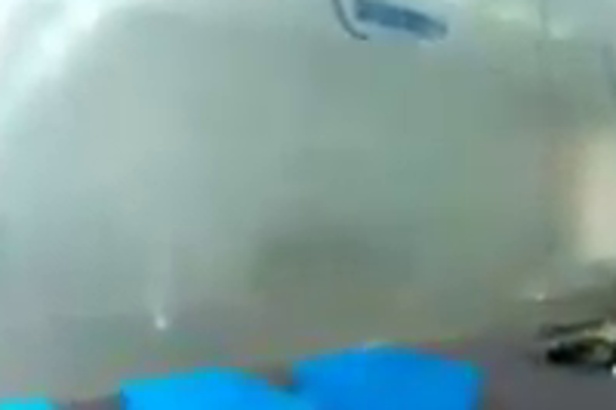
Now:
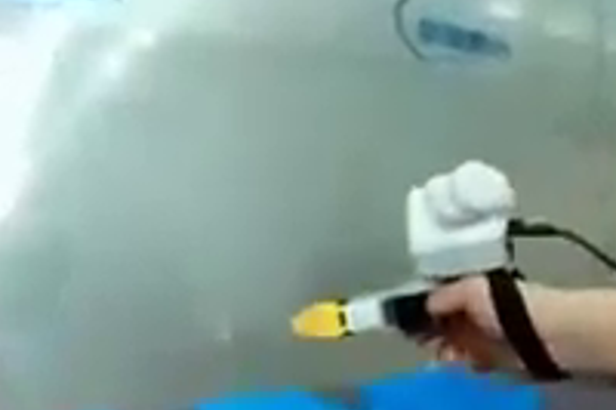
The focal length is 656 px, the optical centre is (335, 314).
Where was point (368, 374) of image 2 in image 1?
[299, 355]
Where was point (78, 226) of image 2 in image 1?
[8, 207]
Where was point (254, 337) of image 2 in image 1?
[187, 320]
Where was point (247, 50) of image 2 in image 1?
[183, 29]
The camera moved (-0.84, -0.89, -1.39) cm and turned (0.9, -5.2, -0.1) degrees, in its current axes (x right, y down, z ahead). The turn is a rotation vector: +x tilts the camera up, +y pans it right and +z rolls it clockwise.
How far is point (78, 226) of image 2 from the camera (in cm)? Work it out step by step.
Same point in image 1: (8, 207)
Lens distortion: too large to triangulate
Depth ~ 71.0 cm
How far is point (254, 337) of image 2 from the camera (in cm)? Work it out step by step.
Same point in image 1: (187, 320)
Lens distortion: small
Without the rotation = (187, 320) rotated by (-0.9, 5.2, 0.1) degrees = (248, 330)
Parallax in y = 330 - 337 = -7 px, too small to triangulate
Depth ~ 84.5 cm
